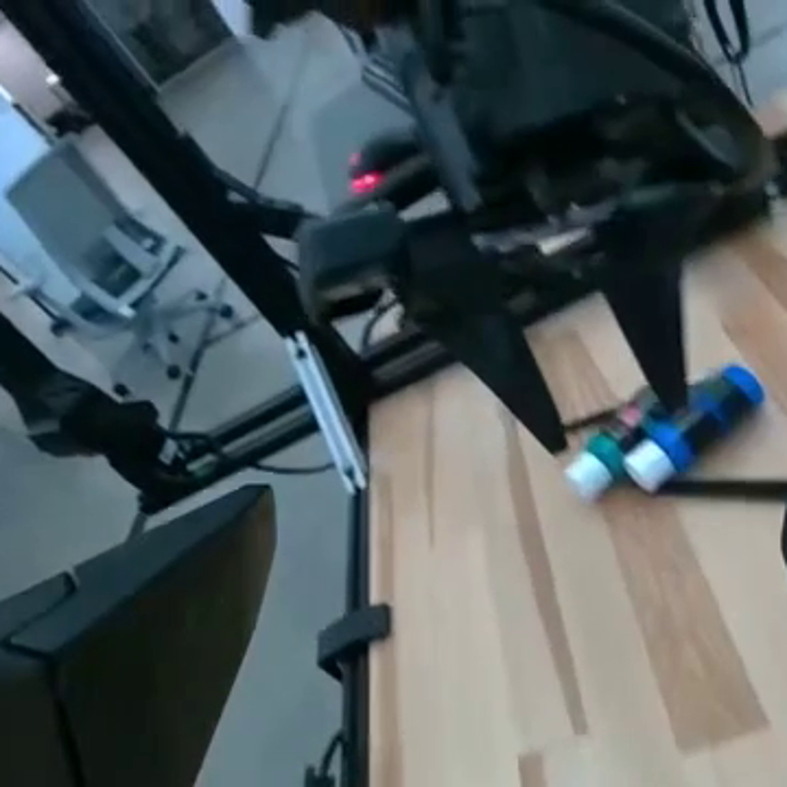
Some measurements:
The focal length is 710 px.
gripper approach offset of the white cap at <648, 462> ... 31.7 cm
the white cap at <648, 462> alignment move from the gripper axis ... 10.5 cm right, then 14.4 cm down
